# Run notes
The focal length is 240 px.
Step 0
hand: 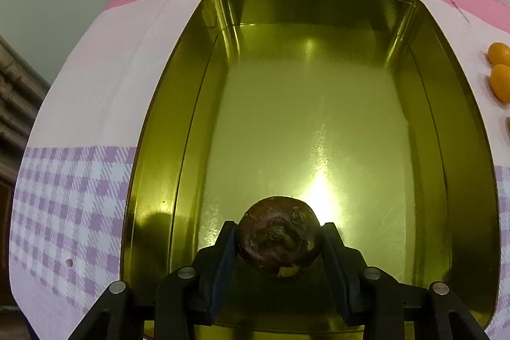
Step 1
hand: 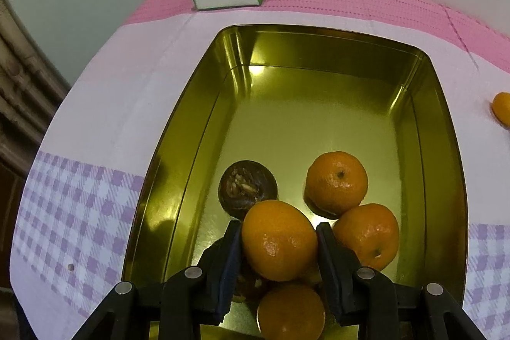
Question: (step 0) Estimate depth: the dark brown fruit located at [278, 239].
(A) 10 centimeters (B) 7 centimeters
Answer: A

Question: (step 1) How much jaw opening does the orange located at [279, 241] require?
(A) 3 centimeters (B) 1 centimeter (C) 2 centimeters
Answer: A

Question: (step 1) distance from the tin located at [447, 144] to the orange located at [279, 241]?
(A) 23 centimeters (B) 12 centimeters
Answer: B

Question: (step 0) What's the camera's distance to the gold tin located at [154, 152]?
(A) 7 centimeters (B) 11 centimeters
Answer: B

